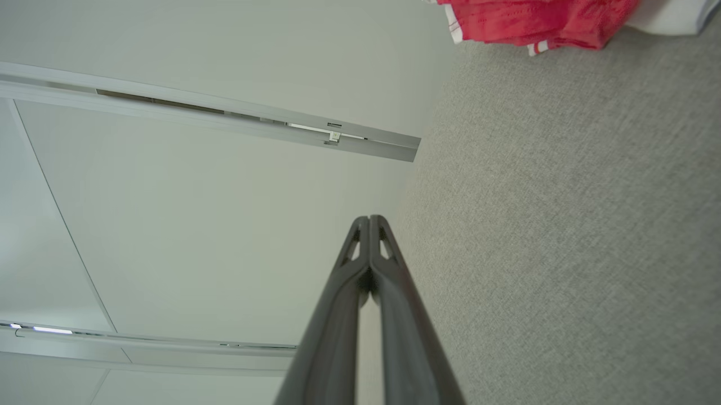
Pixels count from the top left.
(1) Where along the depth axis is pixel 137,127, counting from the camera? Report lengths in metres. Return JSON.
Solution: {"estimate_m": 0.65}
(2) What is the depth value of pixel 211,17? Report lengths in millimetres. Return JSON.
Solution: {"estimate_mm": 550}
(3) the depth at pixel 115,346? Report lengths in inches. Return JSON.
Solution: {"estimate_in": 45}
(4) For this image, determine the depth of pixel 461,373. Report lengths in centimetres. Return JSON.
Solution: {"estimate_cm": 23}
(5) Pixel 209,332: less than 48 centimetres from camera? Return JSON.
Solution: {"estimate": false}
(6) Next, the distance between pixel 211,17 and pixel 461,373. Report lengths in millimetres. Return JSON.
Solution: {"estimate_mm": 717}
